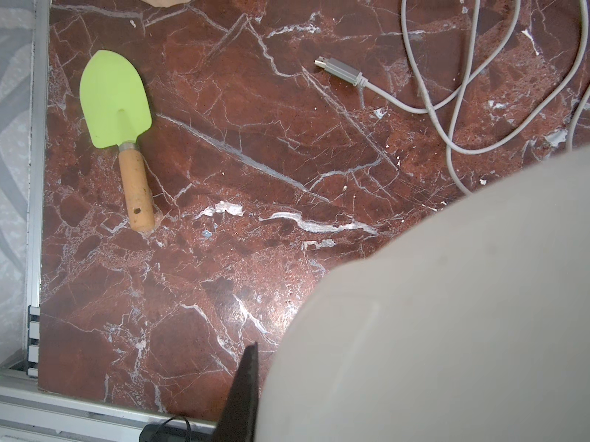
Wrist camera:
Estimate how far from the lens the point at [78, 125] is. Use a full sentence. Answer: From the lens, the point at [78, 125] is about 25.9 centimetres away.
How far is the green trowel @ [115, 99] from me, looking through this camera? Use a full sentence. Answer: The camera sees the green trowel @ [115, 99] at a depth of 25.1 centimetres.
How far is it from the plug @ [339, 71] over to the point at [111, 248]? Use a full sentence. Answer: The direct distance between the plug @ [339, 71] and the point at [111, 248] works out to 31.0 centimetres.
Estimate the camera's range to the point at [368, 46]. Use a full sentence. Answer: The estimated depth of the point at [368, 46] from the camera is 26.3 centimetres.
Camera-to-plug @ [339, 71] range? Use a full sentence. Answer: By my estimate, the plug @ [339, 71] is 25.7 centimetres from the camera.
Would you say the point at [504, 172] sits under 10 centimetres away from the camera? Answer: no
